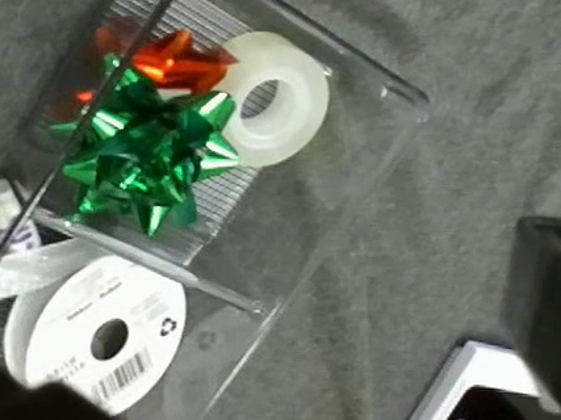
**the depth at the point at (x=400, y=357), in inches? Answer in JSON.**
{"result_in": 21.1}

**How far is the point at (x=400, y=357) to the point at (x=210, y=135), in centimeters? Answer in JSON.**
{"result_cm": 22.2}

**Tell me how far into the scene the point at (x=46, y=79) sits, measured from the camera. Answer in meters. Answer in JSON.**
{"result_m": 0.363}

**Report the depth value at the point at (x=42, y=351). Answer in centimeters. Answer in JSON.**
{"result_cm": 39.4}

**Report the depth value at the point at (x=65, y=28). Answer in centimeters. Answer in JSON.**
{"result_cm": 35.6}

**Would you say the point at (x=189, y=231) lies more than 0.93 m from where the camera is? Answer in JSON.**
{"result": false}

